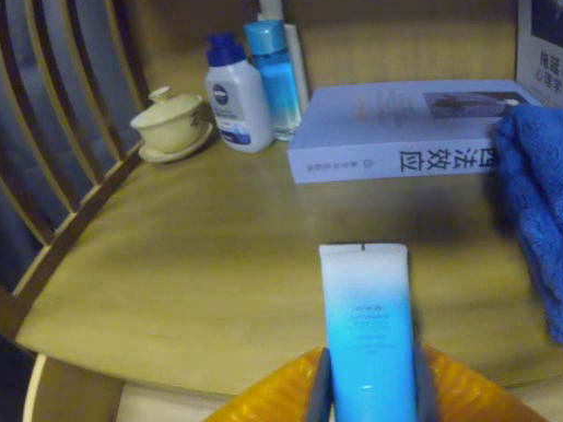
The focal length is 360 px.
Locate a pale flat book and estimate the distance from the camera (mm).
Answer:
[391, 132], 266 mm

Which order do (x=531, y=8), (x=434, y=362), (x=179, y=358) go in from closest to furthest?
1. (x=434, y=362)
2. (x=179, y=358)
3. (x=531, y=8)

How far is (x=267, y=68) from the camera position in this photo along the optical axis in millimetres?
320

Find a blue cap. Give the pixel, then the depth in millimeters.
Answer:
(223, 53), 301 millimeters

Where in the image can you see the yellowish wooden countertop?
(190, 268)

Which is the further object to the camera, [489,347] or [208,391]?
[208,391]

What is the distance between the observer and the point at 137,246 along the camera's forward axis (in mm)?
278

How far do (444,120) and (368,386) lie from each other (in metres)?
0.248

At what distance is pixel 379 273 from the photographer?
0.142 meters

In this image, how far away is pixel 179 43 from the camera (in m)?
0.381

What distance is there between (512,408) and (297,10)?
0.418 meters

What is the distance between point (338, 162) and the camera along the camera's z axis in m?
0.273

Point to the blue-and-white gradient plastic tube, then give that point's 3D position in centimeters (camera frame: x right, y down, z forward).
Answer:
(368, 347), at (3.1, 5.9, 12.3)

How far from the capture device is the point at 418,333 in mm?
157

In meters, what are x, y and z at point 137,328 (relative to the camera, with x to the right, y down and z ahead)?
(-0.098, 0.084, 0.208)

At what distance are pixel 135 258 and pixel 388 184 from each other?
0.210 m

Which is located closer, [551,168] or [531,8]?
[551,168]

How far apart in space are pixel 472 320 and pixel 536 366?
0.044m

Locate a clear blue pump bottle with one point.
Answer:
(273, 67)

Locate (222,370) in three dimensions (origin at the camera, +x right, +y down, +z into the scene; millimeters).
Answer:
(-36, 94, 171)

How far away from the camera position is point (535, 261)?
0.150 meters

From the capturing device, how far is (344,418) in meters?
0.107

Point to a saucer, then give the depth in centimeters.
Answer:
(167,157), 37.9 centimeters
